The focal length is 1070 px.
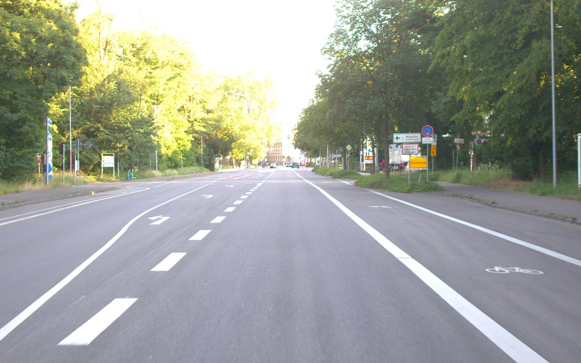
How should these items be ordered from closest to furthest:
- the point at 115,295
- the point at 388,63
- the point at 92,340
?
the point at 92,340
the point at 115,295
the point at 388,63

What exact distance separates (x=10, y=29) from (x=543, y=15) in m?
31.7

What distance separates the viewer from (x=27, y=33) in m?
60.6

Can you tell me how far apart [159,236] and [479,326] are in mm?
12195

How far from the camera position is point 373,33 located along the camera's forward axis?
60472 millimetres

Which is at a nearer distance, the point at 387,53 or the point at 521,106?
the point at 521,106

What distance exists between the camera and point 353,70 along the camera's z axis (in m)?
61.6

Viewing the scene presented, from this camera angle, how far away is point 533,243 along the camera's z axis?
20124 mm

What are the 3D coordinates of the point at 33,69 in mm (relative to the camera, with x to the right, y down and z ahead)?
(-17153, -7451, 71509)

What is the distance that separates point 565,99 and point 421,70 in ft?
48.8

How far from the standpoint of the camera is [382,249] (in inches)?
714

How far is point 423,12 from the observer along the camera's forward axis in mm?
58686

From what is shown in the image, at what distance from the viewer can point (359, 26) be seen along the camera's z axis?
61.6 m

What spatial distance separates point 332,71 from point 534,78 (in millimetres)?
15933

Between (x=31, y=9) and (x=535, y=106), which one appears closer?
(x=535, y=106)

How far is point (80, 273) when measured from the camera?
14390 mm

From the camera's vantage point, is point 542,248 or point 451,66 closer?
point 542,248

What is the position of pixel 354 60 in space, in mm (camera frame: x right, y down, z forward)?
(3727, -7043, 62673)

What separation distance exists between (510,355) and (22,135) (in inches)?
2384

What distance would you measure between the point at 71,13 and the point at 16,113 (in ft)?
23.0

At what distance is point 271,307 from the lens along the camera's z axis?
11.0m

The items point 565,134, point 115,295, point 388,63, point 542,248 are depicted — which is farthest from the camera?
point 388,63

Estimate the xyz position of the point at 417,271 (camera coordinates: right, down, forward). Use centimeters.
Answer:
(173, 122, 1463)
